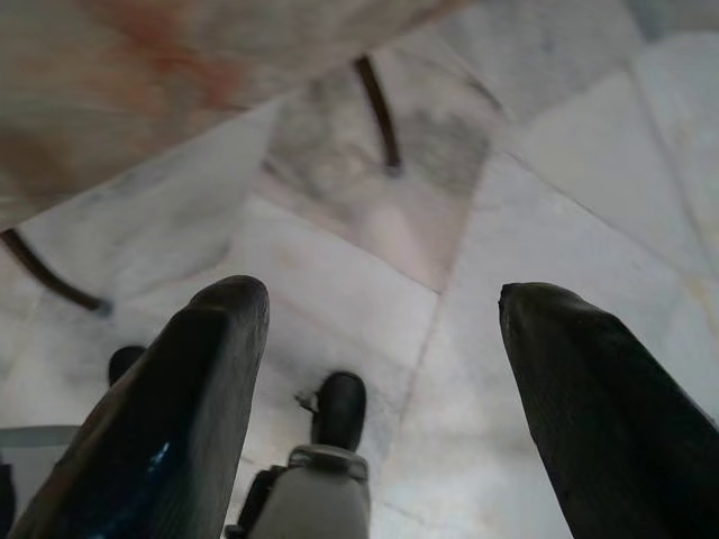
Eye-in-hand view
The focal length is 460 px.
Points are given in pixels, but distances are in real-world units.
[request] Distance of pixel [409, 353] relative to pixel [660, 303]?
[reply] 15 inches.
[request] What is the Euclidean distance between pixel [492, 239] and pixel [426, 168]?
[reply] 6 inches.
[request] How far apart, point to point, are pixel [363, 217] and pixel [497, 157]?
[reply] 9 inches.
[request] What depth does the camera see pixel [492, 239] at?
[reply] 26 inches.
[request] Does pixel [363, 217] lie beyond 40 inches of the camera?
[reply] No.
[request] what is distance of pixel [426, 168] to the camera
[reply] 27 inches.
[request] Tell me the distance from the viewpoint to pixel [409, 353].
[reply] 26 inches.
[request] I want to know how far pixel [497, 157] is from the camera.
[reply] 27 inches.
